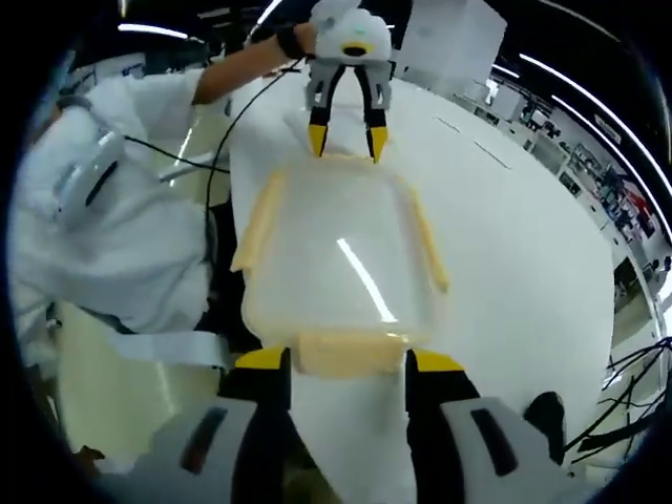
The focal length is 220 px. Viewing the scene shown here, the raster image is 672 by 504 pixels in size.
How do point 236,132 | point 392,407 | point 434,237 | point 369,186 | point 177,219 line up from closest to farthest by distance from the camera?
point 392,407
point 434,237
point 369,186
point 236,132
point 177,219

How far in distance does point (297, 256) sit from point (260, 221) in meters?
0.048

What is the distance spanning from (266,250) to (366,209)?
10.1 centimetres

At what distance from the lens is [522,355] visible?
5.20 inches

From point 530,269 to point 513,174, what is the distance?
343 mm

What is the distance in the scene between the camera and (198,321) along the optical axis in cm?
32.0

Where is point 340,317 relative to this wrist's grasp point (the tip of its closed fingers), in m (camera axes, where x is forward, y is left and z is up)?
(0.012, 0.016, 0.015)

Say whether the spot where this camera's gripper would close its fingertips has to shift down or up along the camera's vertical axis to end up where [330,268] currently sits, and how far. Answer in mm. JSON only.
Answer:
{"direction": "up", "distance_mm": 46}

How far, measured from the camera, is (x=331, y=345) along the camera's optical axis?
0.120 metres

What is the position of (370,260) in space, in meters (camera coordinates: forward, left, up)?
(0.170, -0.017, -0.004)

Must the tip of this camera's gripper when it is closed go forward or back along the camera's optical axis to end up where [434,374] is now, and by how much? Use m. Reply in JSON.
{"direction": "back", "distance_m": 0.049}

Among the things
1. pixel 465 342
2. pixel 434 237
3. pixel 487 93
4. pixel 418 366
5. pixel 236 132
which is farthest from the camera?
pixel 487 93

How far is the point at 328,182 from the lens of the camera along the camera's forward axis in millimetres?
226

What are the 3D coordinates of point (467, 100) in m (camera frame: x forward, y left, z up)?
(2.000, -1.543, 1.994)

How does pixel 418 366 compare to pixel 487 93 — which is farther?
pixel 487 93

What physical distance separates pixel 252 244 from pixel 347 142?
0.226m

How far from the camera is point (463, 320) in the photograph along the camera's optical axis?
14.9cm

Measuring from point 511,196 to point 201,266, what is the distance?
1.956ft

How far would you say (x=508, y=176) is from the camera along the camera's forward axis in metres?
0.373

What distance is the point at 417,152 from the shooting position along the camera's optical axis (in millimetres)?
322

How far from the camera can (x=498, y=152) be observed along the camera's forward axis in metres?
0.480

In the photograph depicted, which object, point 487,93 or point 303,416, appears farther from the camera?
point 487,93

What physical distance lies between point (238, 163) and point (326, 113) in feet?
0.398

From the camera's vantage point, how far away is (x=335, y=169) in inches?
9.63

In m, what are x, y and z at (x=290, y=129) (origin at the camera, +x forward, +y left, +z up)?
(0.310, 0.093, 0.205)

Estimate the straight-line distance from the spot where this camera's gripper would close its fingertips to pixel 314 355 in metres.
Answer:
0.032

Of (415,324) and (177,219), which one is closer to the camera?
(415,324)
